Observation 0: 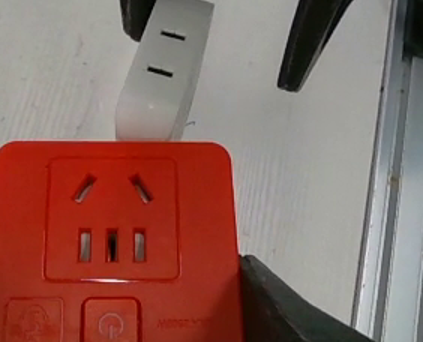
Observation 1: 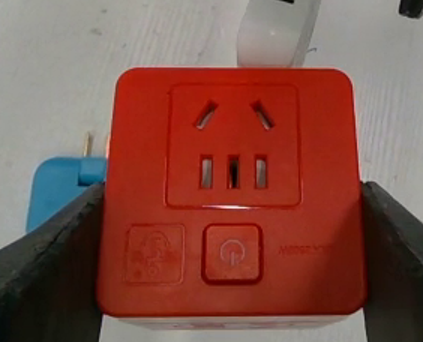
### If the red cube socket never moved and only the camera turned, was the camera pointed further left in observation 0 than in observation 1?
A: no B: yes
A

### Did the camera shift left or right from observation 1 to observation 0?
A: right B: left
A

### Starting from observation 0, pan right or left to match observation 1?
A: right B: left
B

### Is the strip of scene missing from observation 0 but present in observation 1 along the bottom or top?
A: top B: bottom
B

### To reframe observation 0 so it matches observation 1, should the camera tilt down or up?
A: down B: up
A

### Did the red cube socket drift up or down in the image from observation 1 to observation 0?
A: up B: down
B

